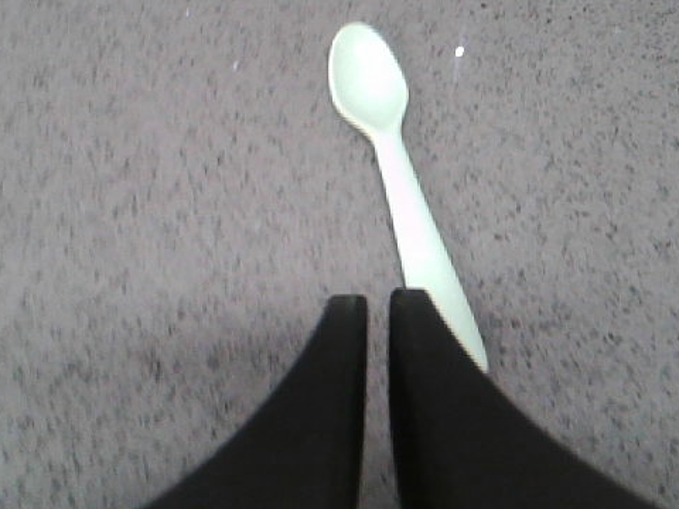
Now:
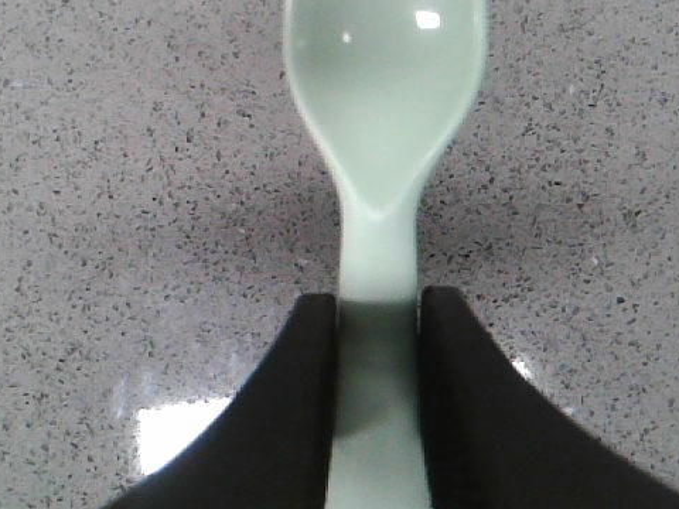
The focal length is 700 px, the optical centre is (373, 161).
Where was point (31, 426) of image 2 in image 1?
[5, 461]
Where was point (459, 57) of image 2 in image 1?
moved
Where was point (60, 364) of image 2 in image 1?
[50, 390]
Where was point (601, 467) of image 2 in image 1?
on the gripper
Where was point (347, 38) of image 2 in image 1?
moved
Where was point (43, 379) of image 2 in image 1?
[28, 407]
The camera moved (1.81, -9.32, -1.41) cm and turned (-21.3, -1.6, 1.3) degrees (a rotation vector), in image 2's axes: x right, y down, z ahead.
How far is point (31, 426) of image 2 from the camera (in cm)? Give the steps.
Same point in image 1: (5, 461)
Lens distortion: small
Corrected for the turn = (5, 461) rotated by (21.3, 1.6, -1.3) degrees = (62, 189)
Shift in y = 189 - 426 = -237 px
Pixels from centre = 189 - 161 = 28 px
Depth = (focal length * move down - pixels from centre * move ahead) / shift = (700 * (-9.32) - 28 * (-1.41)) / (-237) = (-6524 - (-39.48)) / (-237) = -6484.52 / (-237) = 27.4 cm
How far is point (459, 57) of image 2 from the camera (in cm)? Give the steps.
Same point in image 1: it moved, so can't triangulate
Depth ~ 11.7 cm
